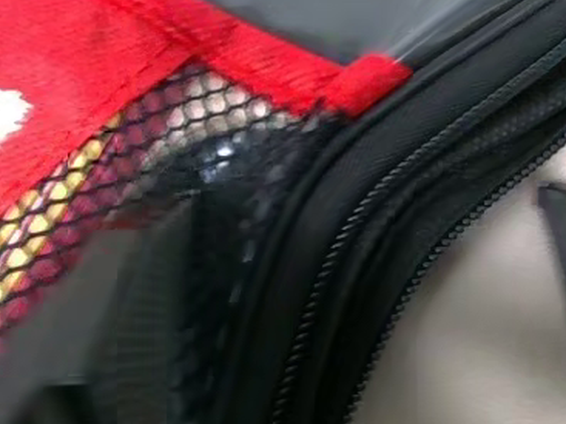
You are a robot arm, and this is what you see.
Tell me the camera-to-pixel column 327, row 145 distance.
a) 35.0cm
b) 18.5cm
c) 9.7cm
c)
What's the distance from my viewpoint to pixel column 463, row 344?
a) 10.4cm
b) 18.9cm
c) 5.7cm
a)
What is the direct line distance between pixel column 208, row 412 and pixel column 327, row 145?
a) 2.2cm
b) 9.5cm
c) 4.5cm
c)
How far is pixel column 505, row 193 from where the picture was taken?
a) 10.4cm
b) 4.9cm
a)
